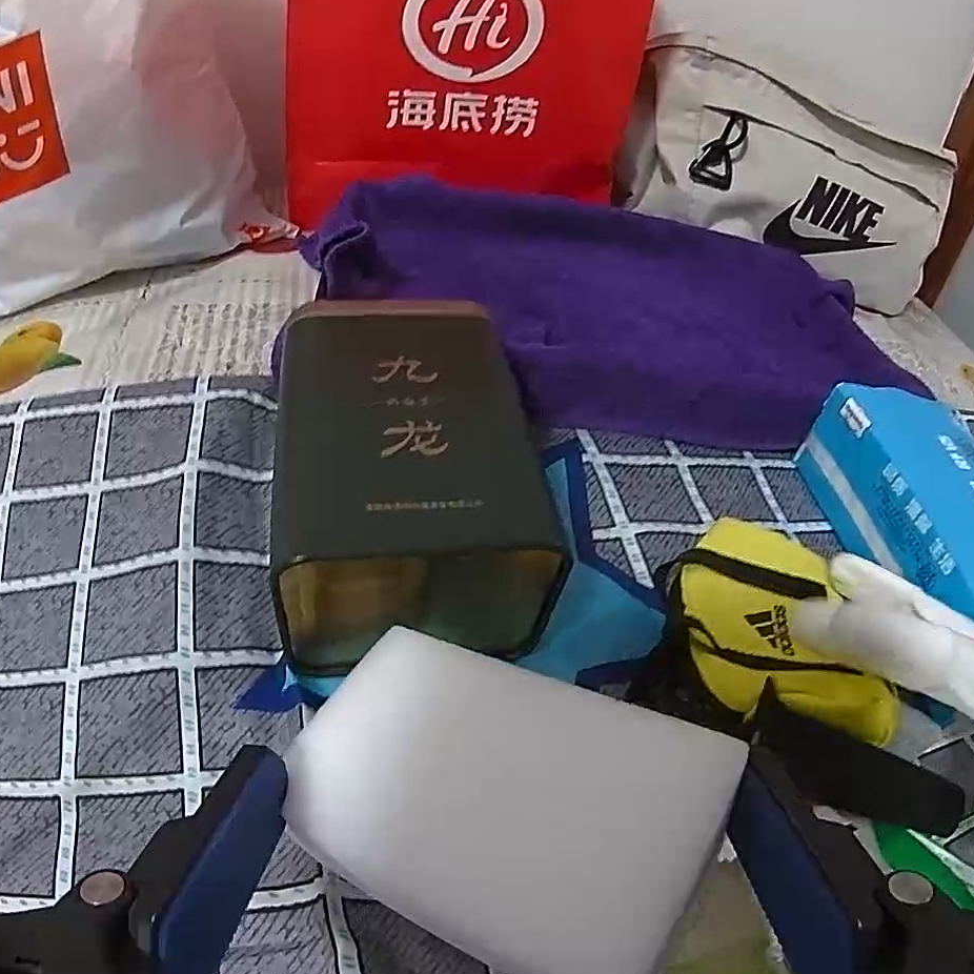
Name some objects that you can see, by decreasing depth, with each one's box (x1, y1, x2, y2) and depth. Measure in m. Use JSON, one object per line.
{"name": "white nike bag", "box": [617, 34, 955, 313], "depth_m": 0.372}
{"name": "purple towel", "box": [303, 177, 929, 449], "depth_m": 0.348}
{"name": "blue star", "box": [235, 439, 665, 712], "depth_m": 0.228}
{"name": "yellow adidas bag", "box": [668, 519, 900, 746], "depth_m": 0.219}
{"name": "dark green tin box", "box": [270, 301, 570, 674], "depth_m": 0.169}

